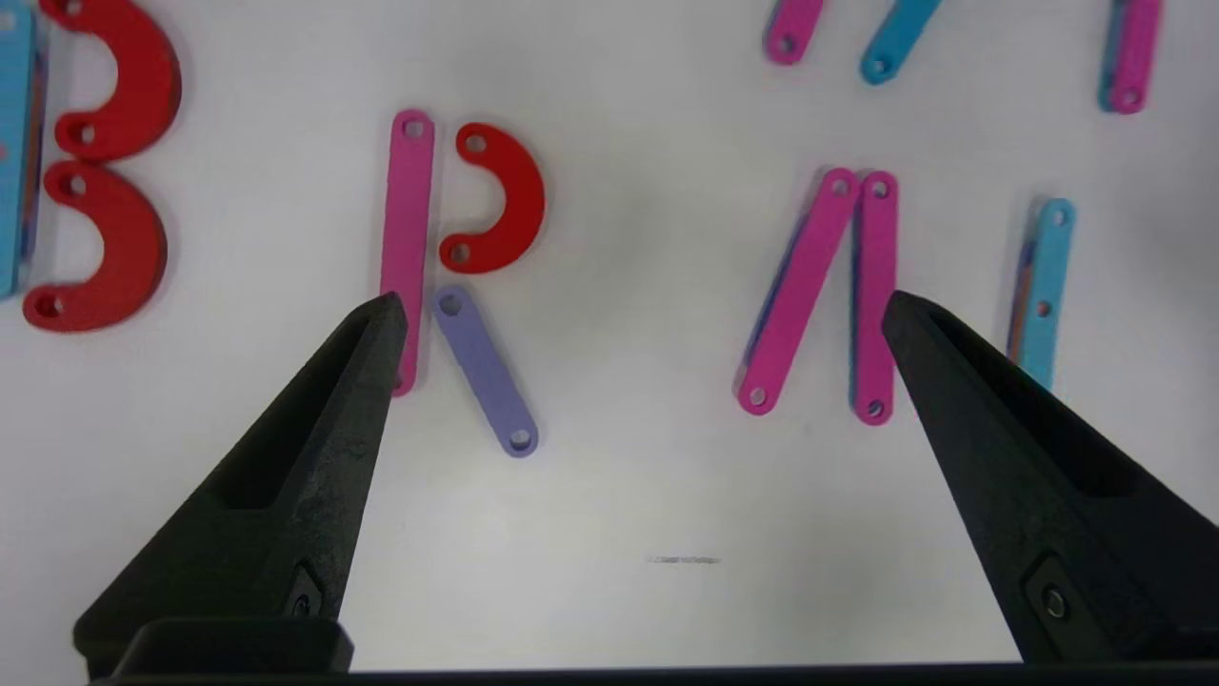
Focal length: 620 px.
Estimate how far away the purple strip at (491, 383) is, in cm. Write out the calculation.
Real size ≈ 8.9 cm
Edges: (443, 287), (528, 455)
Size in pixels = √((528 − 443)² + (455 − 287)²) = 188 px
Depth = focal length × real size / size in pixels = 620 × 8.9 / 188 = 29.4 cm
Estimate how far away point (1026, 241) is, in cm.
33.9
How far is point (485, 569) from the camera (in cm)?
29.7
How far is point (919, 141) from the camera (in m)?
0.324
